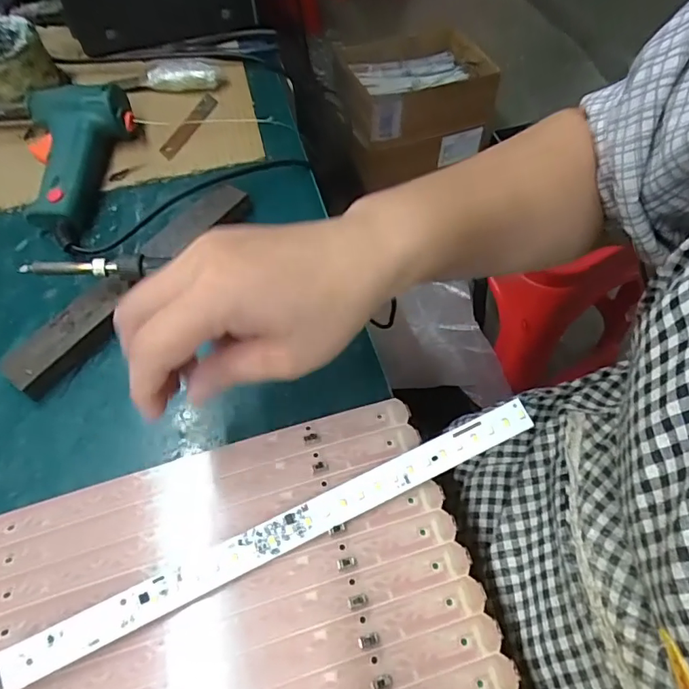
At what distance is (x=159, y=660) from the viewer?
235mm

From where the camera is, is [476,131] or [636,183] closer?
[636,183]

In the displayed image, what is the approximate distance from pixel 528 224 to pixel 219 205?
234mm

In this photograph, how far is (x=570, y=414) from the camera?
0.338 meters

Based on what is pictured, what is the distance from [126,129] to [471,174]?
321mm

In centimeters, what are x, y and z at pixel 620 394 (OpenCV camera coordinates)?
(19.9, 3.6, 36.2)

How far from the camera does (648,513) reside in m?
0.209

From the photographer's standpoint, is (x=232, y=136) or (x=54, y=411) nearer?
(x=54, y=411)

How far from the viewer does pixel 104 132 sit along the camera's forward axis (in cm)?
43.3

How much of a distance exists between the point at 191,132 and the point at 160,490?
32.5 centimetres

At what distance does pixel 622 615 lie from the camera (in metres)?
0.247

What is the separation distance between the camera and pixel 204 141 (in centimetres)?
45.1

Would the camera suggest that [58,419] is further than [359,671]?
Yes

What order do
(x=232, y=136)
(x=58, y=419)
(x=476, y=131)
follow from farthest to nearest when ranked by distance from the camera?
1. (x=476, y=131)
2. (x=232, y=136)
3. (x=58, y=419)

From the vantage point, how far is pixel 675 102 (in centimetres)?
24.0

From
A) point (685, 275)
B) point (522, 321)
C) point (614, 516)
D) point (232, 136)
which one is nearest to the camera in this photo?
point (685, 275)

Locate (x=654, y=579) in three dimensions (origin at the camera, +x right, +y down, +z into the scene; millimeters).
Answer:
(124, 94, 201)

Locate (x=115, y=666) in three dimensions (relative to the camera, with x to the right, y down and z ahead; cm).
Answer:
(-10.6, 15.0, 23.3)

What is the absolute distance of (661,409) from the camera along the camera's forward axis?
204mm

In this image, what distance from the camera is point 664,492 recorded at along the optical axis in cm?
20.1

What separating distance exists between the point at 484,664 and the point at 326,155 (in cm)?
119.0

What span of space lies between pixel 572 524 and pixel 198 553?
8.14 inches

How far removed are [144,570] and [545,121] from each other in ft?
1.173
